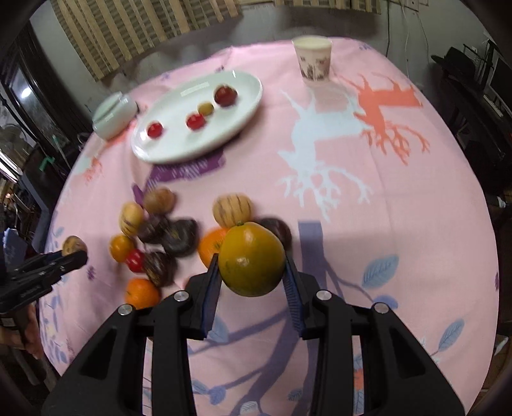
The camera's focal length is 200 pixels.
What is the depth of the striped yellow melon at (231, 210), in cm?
20.0
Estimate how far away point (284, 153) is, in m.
0.244
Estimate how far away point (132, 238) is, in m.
0.244
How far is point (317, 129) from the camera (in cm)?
24.6
